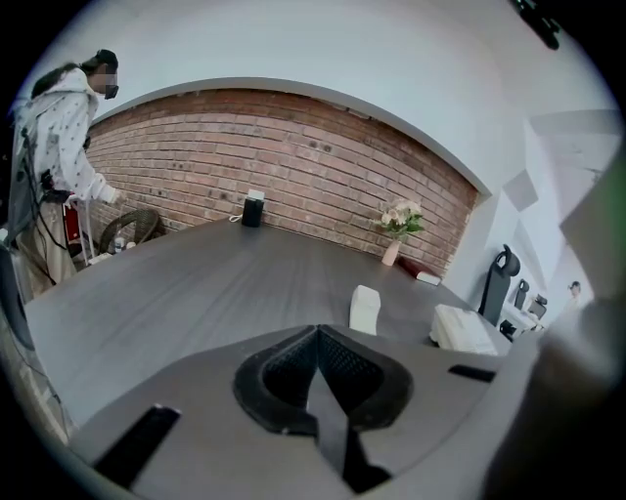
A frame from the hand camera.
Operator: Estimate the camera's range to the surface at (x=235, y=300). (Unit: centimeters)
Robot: 21.1 centimeters
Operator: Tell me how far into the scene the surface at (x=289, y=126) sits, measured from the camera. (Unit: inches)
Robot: 22.8 inches
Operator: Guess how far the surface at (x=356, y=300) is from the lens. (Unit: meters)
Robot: 0.255 meters
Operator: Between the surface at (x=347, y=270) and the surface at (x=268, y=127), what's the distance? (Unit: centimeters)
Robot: 76.0 centimeters
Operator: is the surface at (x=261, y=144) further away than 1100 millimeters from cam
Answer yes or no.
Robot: No
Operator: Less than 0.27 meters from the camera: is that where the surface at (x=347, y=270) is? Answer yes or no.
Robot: No
